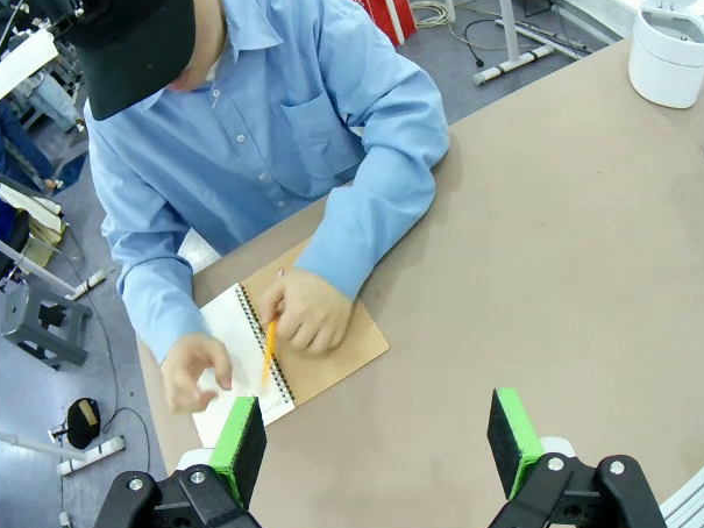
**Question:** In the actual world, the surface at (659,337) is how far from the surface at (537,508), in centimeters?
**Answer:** 45.0 centimeters

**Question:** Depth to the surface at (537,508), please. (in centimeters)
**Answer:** 7.6 centimeters

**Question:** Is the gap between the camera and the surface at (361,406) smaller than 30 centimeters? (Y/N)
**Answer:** N

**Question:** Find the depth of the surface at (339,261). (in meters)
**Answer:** 0.487 meters

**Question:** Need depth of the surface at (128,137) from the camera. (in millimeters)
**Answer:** 502 millimeters

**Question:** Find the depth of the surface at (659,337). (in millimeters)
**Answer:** 394 millimeters

